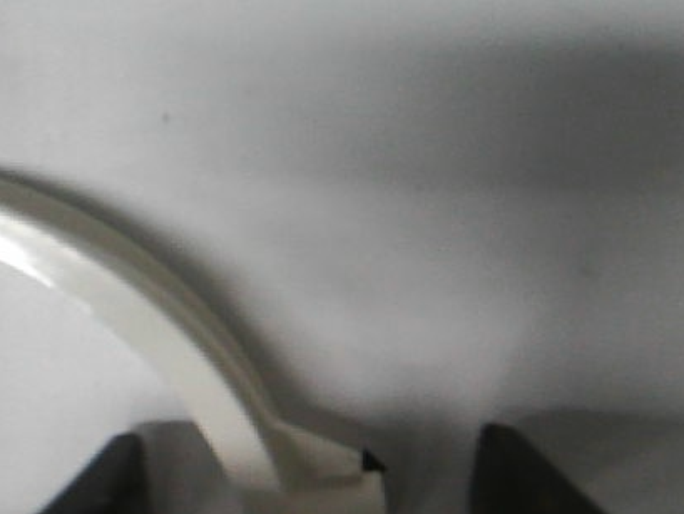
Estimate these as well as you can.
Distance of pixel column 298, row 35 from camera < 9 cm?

No

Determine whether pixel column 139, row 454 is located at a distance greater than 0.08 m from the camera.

Yes

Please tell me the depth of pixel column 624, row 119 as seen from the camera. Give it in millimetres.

123 mm

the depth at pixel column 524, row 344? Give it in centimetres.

12.6 cm

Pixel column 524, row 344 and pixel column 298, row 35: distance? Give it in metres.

0.057 m

